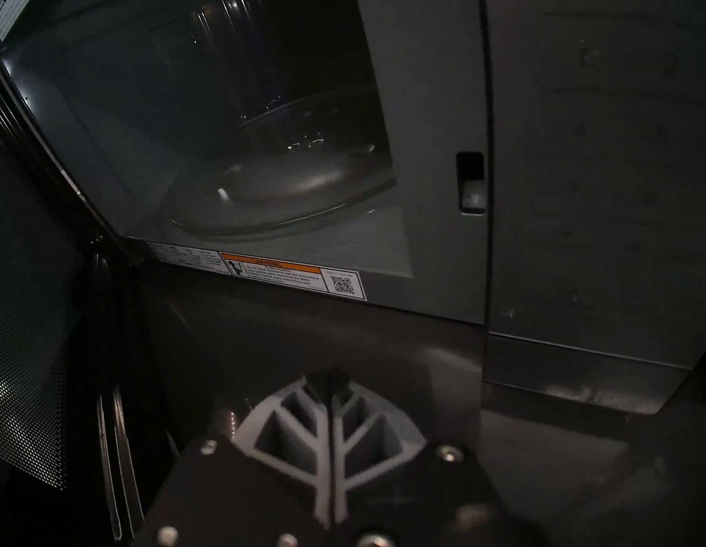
Query: what is distance of the turntable at pixel (295,186) to the camera
[A] 0.52 metres
[B] 0.18 metres
[C] 0.89 metres
[D] 0.30 metres
Result: D
Query: What's the camera's distance to point (258,116)?
[A] 1.08 metres
[B] 0.51 metres
Result: B
Query: camera to point (221,323) distance pls
[A] 0.15 metres
[B] 0.28 metres
[C] 0.04 metres
[D] 0.08 metres
Result: B
Query: Which one is less deep in the scene, point (484,411) or point (165,294)?
[A] point (165,294)
[B] point (484,411)
Result: B
